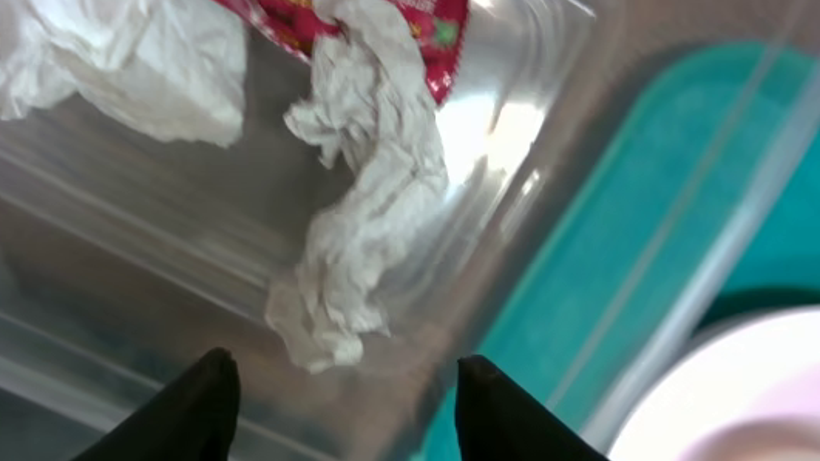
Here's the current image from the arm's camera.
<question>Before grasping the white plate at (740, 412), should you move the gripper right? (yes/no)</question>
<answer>yes</answer>
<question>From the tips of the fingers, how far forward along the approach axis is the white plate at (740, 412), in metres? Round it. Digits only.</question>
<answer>0.09</answer>
